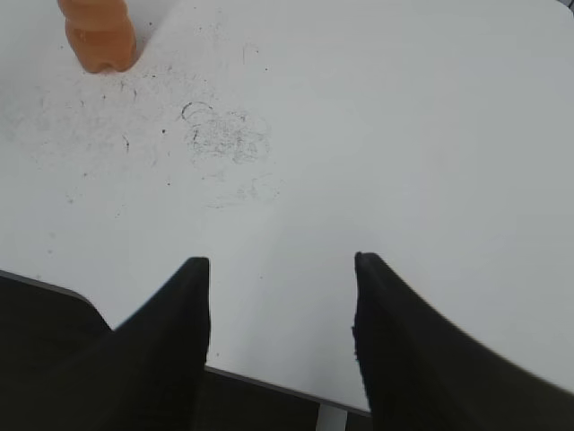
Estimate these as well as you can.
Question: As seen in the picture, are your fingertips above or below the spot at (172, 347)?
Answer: Above.

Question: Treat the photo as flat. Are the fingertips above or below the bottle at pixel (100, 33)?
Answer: Below.

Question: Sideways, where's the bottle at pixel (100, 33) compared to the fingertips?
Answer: Left 155 mm.

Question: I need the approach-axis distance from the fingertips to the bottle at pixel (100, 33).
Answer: 319 mm.

